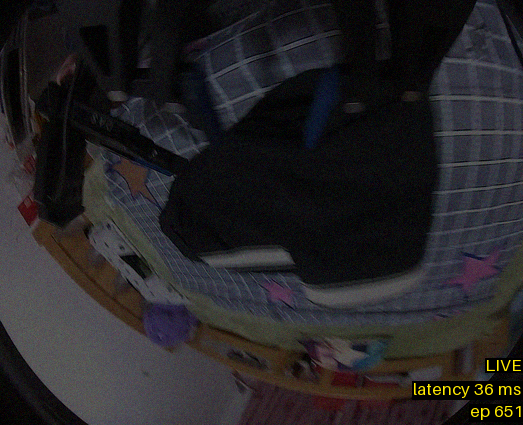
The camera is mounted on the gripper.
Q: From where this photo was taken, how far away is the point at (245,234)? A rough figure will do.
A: 32 cm
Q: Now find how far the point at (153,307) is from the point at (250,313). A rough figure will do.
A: 87 cm
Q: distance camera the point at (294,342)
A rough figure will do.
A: 78 cm
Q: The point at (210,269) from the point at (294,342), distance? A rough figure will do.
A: 63 cm
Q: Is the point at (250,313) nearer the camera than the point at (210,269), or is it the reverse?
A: The point at (210,269)
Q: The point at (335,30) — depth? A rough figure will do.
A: 13 cm
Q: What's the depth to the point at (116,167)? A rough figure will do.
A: 41 cm
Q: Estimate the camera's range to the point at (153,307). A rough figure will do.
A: 107 cm
